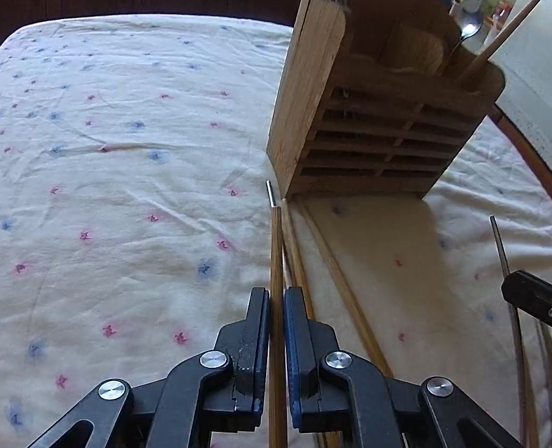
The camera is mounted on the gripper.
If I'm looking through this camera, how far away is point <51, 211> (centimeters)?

17.8 cm, roughly.

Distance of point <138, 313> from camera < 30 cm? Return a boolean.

True

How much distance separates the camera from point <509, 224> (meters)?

Around 0.296 m.

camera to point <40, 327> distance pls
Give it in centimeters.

I'd estimate 13.6 cm.

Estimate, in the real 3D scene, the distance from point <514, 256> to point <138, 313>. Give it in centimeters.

Approximately 32.8 cm.

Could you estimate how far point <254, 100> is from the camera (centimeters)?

It's about 30.2 cm away.

